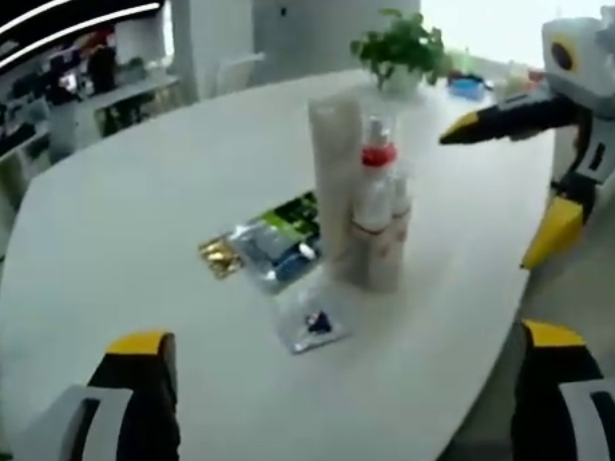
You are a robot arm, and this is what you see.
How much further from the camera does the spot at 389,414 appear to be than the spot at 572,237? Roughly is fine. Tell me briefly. 0.07 m behind.
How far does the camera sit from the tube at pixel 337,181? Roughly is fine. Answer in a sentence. I'd say 0.23 m.
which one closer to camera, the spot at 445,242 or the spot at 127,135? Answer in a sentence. It looks like the spot at 445,242 is nearer.
